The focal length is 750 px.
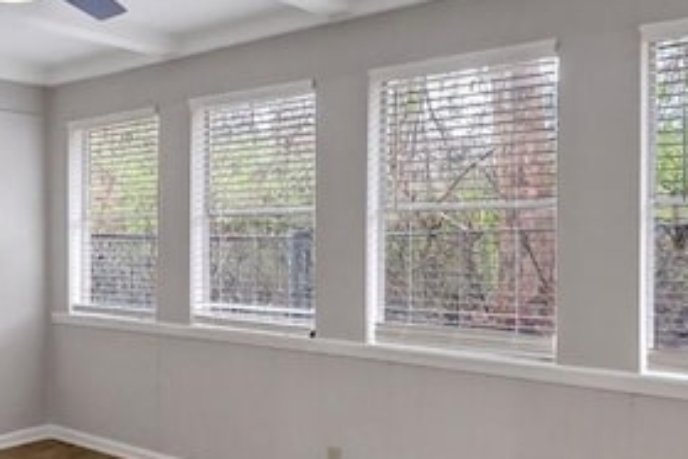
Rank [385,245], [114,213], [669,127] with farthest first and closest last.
[114,213], [385,245], [669,127]

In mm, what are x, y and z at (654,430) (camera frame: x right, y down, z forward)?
(1158, 775, 3117)

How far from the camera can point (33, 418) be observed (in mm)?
4987

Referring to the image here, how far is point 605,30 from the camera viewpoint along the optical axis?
127 inches

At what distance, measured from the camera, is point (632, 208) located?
10.4 ft

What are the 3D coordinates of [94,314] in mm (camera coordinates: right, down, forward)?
(-1724, 588, 4923)

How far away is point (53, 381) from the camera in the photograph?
5.08 metres

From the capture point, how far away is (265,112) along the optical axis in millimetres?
4201

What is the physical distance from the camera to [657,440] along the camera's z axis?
3.11 m

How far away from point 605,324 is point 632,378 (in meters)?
0.23

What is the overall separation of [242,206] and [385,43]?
1.22 metres

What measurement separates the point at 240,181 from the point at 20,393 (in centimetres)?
227

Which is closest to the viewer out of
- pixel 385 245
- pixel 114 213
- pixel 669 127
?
pixel 669 127

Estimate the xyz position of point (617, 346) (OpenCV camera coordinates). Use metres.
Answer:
(1.05, 0.47, 3.19)

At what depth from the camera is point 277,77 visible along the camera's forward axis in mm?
4095

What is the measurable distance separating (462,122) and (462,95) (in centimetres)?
12

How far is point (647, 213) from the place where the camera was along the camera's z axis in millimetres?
3153

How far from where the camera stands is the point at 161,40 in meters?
4.30

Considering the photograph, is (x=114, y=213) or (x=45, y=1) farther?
(x=114, y=213)

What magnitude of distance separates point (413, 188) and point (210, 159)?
1347 mm

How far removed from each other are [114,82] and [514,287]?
2.88m

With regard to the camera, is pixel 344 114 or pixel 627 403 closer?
pixel 627 403
